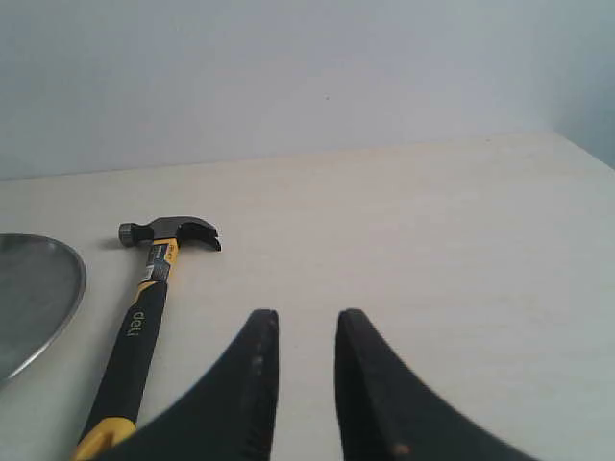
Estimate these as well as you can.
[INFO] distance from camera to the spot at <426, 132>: 27.5 in
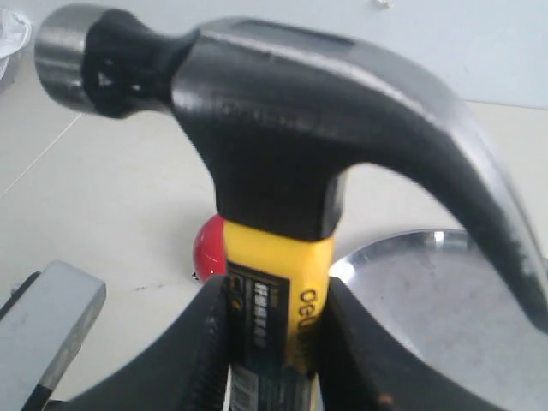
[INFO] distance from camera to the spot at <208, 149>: 3.0 in
